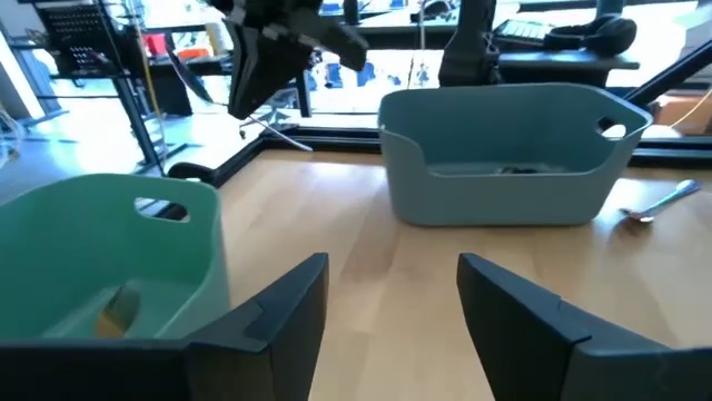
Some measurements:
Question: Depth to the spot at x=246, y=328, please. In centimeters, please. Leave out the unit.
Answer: 6.2

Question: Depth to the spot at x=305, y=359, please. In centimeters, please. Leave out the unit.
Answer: 8.0

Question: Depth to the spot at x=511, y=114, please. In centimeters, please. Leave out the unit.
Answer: 50.4

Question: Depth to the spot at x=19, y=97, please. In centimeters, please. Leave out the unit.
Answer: 347.2

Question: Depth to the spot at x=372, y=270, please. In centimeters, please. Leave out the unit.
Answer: 37.0

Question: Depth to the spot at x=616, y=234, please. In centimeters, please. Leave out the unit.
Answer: 39.3

